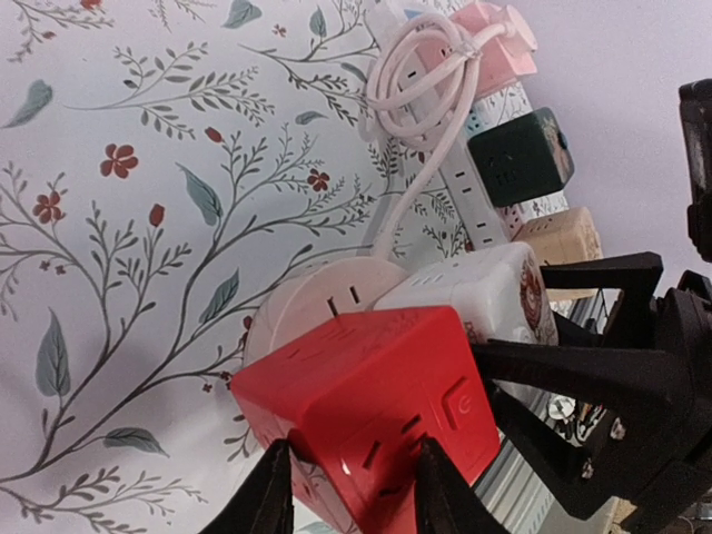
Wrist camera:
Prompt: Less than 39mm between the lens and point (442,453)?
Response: no

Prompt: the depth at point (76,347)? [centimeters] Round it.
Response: 11cm

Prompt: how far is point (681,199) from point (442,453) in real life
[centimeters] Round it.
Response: 60cm

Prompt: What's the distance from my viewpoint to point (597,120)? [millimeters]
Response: 473mm

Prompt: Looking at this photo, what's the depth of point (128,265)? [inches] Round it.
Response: 5in

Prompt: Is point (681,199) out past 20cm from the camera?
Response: yes

